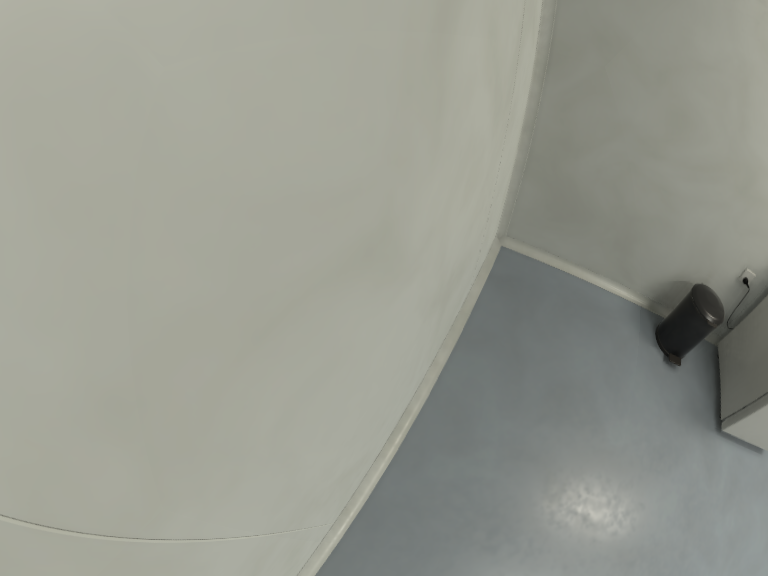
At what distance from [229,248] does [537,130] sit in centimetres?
147.5

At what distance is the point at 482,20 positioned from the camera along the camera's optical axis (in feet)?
1.233

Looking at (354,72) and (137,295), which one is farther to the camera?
(354,72)

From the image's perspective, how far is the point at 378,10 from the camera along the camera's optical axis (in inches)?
7.54

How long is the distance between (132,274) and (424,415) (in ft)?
4.010

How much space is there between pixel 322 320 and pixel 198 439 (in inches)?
6.56

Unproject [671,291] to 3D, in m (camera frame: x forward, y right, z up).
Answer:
(1.316, 1.589, -0.019)

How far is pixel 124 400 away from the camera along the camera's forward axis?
137 mm

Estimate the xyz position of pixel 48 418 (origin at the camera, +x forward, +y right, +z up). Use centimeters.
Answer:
(9.0, -16.6, -6.5)

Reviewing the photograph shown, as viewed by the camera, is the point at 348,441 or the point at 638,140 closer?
the point at 348,441

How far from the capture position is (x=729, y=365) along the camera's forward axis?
3.385 ft

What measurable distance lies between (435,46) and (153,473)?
47.8 centimetres

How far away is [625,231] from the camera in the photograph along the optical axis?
4.259ft

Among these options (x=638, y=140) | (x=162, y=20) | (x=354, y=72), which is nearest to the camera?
(x=162, y=20)

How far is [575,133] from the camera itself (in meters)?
1.139

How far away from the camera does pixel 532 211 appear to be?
1550mm

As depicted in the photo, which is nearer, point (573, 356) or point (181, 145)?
point (181, 145)

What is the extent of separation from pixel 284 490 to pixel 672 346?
1.819m

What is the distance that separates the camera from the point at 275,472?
355 mm

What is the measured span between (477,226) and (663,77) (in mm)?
1019

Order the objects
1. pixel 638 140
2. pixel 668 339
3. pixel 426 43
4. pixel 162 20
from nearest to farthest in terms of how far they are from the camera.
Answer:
1. pixel 162 20
2. pixel 426 43
3. pixel 638 140
4. pixel 668 339

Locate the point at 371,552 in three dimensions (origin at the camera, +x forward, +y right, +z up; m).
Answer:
(0.877, -0.043, -0.919)

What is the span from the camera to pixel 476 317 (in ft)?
4.848
